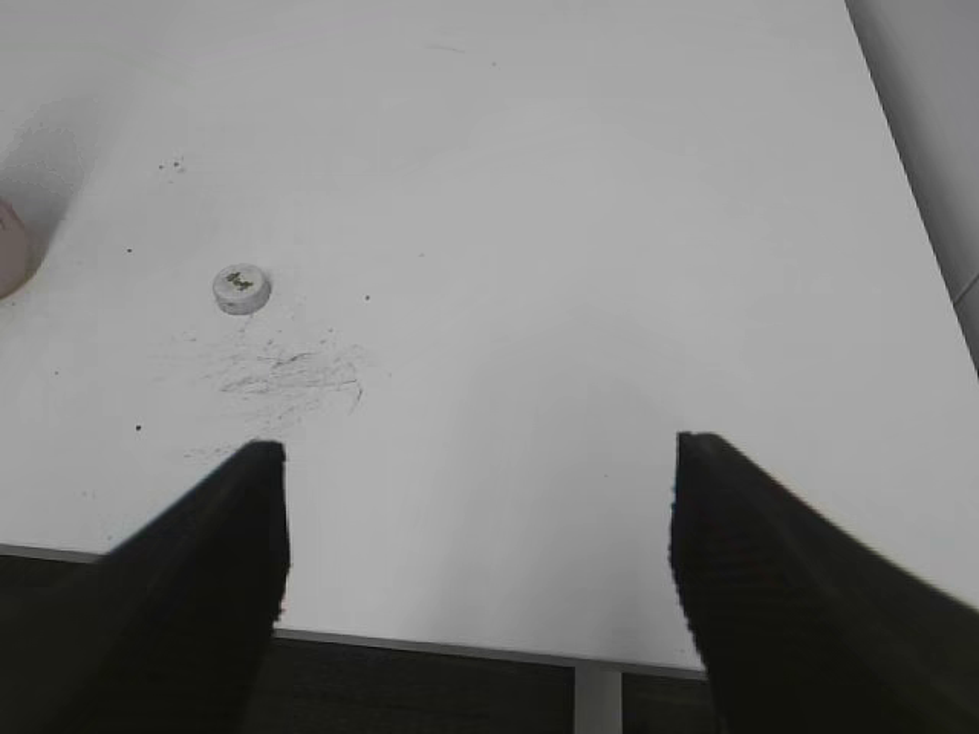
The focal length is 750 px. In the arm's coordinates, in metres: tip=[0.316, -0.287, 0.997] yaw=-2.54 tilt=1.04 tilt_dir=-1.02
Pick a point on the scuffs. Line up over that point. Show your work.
Scuffs: at (283, 372)
Spot straight below the gripper: (435, 727)
Gap right in the image: about -0.085 m
Gap up in the image: about 0.173 m
Image right, in the arm's axes = (cos(yaw), sin(yaw)) = (cos(-2.54), sin(-2.54)) = (-0.824, -0.566)
Image up, in the arm's axes = (-sin(yaw), cos(yaw)) = (0.566, -0.824)
Move = gap right * image right + gap up * image up = -0.085 * (-0.824, -0.566) + 0.173 * (0.566, -0.824) = (0.168, -0.094) m
Target = tip + move = (0.316, -0.287) + (0.168, -0.094) = (0.484, -0.381) m
Length of the move = sqrt(0.168^2 + (-0.094)^2) = 0.193 m
Lined up before the move (within 0.02 m)? 0.193 >= 0.02, so no
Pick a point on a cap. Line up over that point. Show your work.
Cap: at (240, 288)
Spot straight below the gripper: (435, 727)
Gap right in the image: about -0.114 m
Gap up in the image: about 0.221 m
Image right, in the arm's axes = (cos(yaw), sin(yaw)) = (cos(-2.54), sin(-2.54)) = (-0.824, -0.566)
Image up, in the arm's axes = (-sin(yaw), cos(yaw)) = (0.566, -0.824)
Move = gap right * image right + gap up * image up = -0.114 * (-0.824, -0.566) + 0.221 * (0.566, -0.824) = (0.219, -0.118) m
Target = tip + move = (0.316, -0.287) + (0.219, -0.118) = (0.535, -0.405) m
Length of the move = sqrt(0.219^2 + (-0.118)^2) = 0.249 m
Lined up before the move (within 0.02 m)? 0.249 >= 0.02, so no
